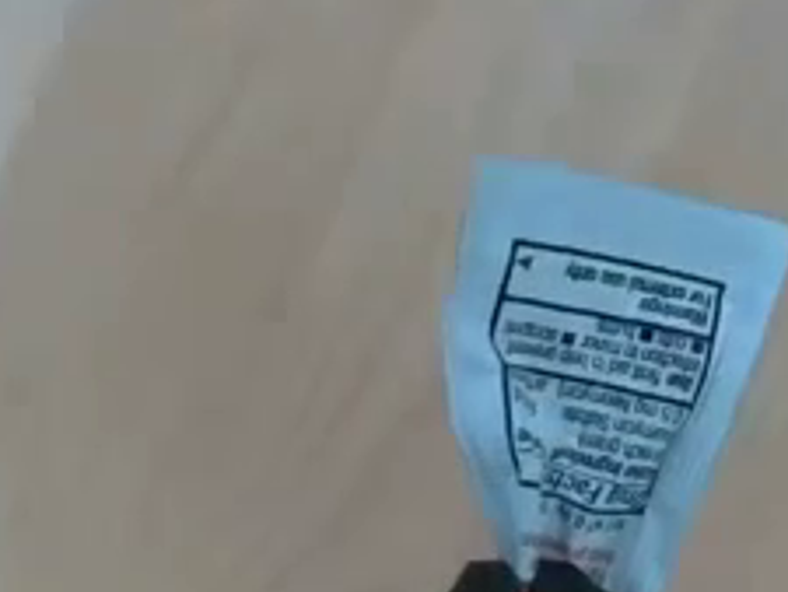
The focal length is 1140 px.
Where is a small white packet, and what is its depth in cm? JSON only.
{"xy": [621, 274], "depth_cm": 12.5}
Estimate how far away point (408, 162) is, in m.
0.175
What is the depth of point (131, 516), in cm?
17.7
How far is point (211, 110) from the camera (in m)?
0.169
